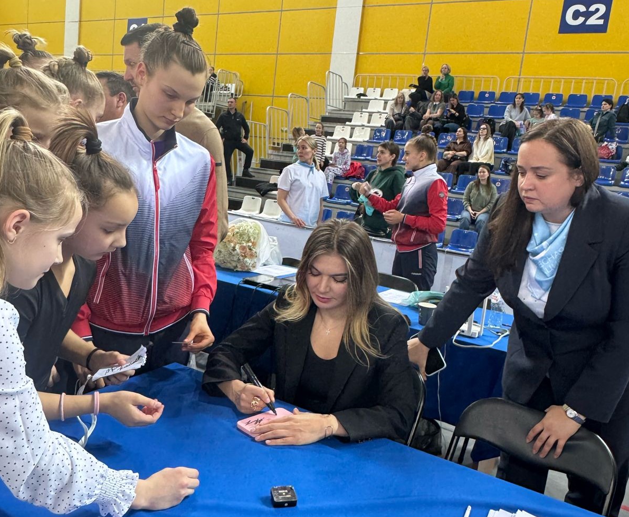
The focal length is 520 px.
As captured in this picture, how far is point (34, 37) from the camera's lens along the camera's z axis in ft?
7.07

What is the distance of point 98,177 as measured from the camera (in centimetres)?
125

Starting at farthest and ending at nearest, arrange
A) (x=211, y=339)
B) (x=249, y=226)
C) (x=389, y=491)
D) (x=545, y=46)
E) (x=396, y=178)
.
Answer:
1. (x=545, y=46)
2. (x=396, y=178)
3. (x=249, y=226)
4. (x=211, y=339)
5. (x=389, y=491)

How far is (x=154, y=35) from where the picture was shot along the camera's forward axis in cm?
154

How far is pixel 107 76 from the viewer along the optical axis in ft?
7.55

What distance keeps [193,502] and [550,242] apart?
1241mm

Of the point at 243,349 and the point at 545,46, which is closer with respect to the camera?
the point at 243,349

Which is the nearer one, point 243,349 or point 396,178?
point 243,349

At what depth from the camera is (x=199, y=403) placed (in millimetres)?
1469

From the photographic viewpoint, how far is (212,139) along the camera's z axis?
2.12 m

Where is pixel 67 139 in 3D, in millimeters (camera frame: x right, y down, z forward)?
(-574, -277, 1208)

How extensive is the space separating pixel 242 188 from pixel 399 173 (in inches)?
238

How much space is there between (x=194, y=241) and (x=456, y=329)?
945 millimetres

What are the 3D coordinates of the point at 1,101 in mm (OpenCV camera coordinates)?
(-858, -430, 1428)

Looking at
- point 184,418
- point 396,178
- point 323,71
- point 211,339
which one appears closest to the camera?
point 184,418

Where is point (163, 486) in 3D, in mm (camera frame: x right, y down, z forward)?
(-298, 449, 1024)

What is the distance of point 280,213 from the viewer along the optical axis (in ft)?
21.0

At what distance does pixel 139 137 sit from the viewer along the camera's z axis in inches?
60.7

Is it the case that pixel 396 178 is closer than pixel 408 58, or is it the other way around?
pixel 396 178

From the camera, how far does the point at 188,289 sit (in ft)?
5.56

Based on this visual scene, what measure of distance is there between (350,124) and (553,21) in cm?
387

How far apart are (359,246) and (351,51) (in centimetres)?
995

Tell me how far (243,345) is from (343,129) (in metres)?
8.70
